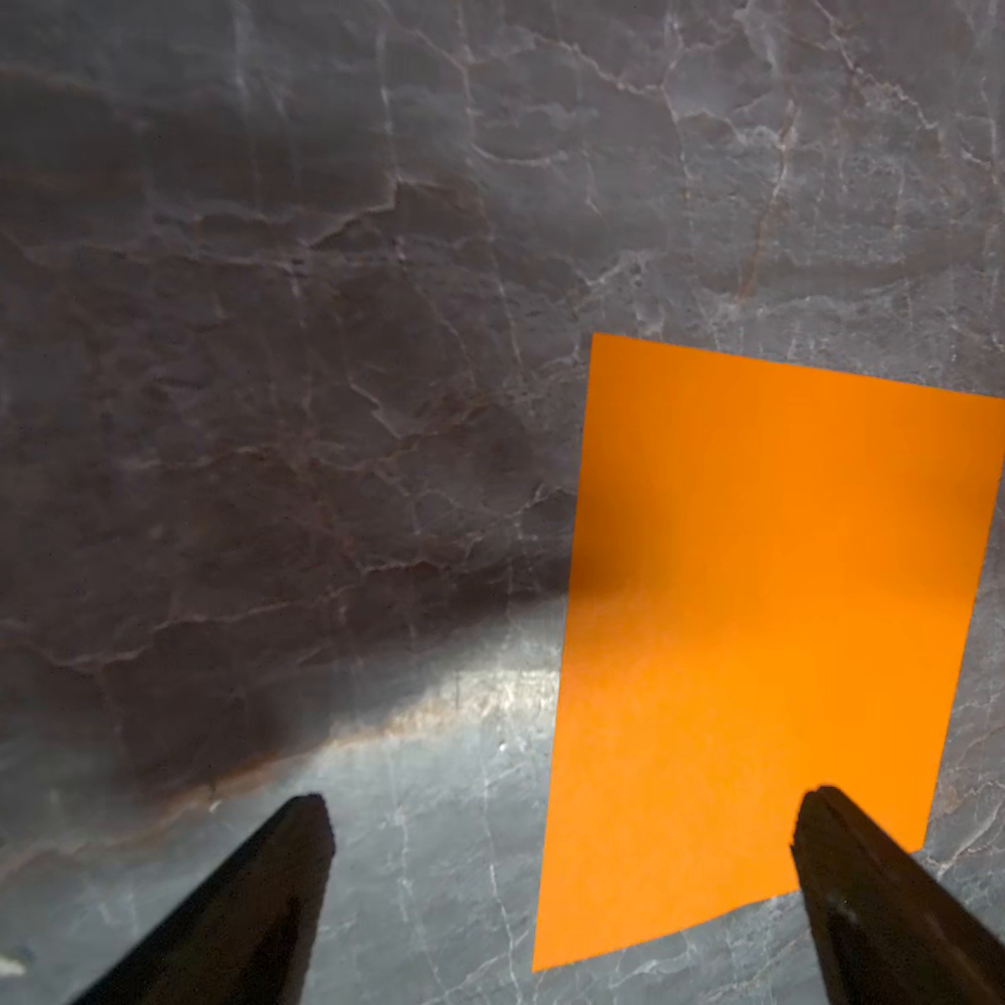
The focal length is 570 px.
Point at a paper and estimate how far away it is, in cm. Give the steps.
Location: (784, 507)
Endpoints: (751, 902), (803, 367)
Apparent size = √((803 - 751)² + (902 - 367)²) = 538 px
True size ≈ 14.6 cm
Distance from the camera = focal length × true size / apparent size = 570 × 14.6 / 538 = 15.5 cm
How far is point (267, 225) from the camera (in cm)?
9.3
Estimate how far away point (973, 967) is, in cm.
6.1
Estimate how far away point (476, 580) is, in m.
0.118
